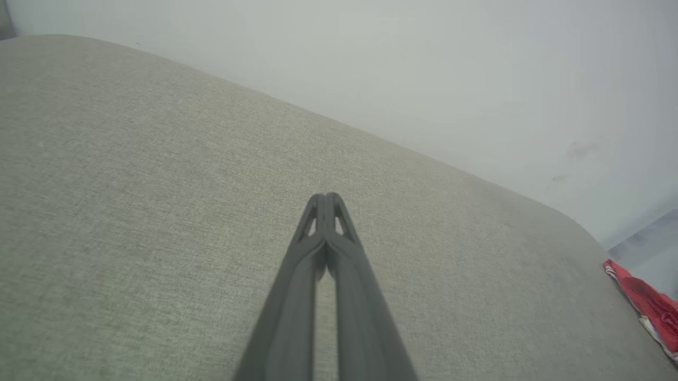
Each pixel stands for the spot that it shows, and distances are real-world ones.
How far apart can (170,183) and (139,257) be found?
6.8cm

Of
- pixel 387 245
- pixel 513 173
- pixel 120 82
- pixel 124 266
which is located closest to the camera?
pixel 124 266

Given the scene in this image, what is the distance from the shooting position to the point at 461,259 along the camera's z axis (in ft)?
0.909

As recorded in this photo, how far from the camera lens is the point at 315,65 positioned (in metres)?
0.562

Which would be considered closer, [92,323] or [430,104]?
[92,323]

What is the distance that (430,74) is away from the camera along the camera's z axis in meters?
0.574

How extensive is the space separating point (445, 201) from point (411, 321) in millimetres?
197

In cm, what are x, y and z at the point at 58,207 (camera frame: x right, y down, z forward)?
(-18.3, 1.8, 16.1)

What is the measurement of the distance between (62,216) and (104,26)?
588 mm

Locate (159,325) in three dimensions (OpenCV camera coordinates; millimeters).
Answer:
(-99, 81, 140)

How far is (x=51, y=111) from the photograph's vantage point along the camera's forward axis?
0.216 meters

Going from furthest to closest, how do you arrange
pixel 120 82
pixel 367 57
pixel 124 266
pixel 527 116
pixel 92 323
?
pixel 527 116 → pixel 367 57 → pixel 120 82 → pixel 124 266 → pixel 92 323

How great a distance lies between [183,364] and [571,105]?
85.9 centimetres

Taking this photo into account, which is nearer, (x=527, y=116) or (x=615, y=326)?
(x=615, y=326)

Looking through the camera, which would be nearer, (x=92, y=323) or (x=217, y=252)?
(x=92, y=323)

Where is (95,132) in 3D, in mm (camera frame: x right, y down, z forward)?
(-210, -41, 217)

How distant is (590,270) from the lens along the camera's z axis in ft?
1.264

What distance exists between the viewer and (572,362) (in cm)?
23.6

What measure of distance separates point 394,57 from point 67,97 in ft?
1.729

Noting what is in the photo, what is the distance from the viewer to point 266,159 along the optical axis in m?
0.276

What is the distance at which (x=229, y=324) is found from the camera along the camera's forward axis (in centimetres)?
15.4

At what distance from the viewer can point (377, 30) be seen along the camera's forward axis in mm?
523

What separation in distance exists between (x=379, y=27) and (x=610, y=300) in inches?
23.36
